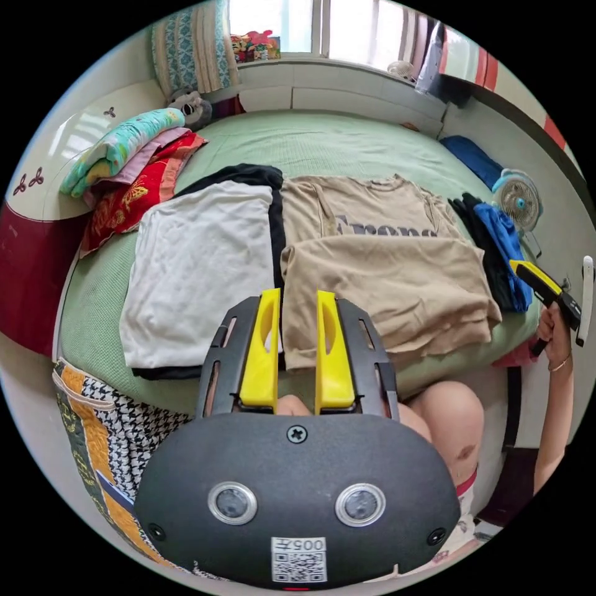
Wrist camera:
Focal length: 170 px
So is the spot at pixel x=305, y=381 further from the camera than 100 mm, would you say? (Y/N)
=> Y
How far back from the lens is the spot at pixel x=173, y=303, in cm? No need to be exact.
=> 25
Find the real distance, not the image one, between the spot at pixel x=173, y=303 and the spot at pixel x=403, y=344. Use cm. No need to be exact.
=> 43
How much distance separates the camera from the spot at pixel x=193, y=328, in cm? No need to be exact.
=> 25
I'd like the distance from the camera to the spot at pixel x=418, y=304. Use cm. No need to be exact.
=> 32
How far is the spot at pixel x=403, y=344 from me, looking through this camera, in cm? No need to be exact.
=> 30
